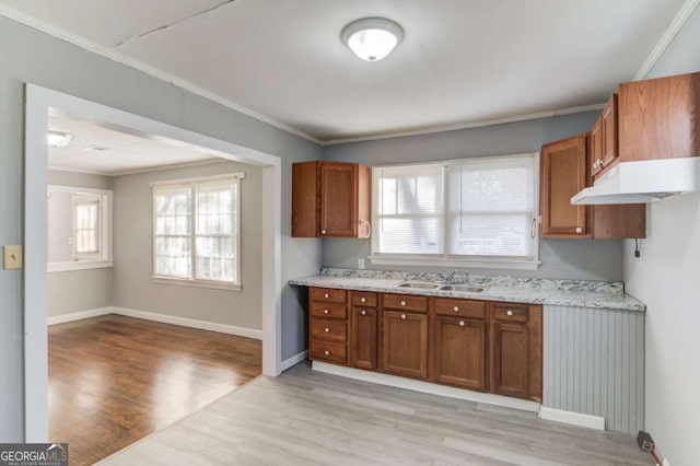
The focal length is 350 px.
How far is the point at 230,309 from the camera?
518cm

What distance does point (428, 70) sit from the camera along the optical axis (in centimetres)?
246

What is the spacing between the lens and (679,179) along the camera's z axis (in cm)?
156

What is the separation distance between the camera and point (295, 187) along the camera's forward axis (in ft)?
12.9

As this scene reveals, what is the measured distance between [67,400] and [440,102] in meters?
4.22

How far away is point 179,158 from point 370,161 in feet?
9.55

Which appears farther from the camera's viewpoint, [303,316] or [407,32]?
[303,316]

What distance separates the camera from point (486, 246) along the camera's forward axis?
362cm

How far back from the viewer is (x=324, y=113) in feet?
11.0

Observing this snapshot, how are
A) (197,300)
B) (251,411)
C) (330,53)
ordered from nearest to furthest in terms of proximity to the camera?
(330,53) → (251,411) → (197,300)

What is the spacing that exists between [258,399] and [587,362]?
8.92 feet

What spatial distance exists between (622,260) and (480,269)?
3.91 feet

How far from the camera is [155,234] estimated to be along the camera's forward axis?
5914mm

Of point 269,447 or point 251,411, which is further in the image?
point 251,411

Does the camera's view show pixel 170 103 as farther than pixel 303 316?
No

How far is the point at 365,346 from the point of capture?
3.51m

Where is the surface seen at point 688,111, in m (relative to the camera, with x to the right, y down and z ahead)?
(1.55, -0.56, 1.60)

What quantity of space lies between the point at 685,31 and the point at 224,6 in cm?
236

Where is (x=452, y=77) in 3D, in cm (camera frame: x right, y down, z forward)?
(75, -115, 257)

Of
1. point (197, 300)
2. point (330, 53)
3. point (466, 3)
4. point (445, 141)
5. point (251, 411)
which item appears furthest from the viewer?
point (197, 300)

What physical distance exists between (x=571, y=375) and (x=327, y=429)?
1933mm

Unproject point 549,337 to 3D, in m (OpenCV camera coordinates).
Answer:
(1.60, 0.84, 2.79)

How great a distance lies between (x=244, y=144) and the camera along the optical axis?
3.24 meters
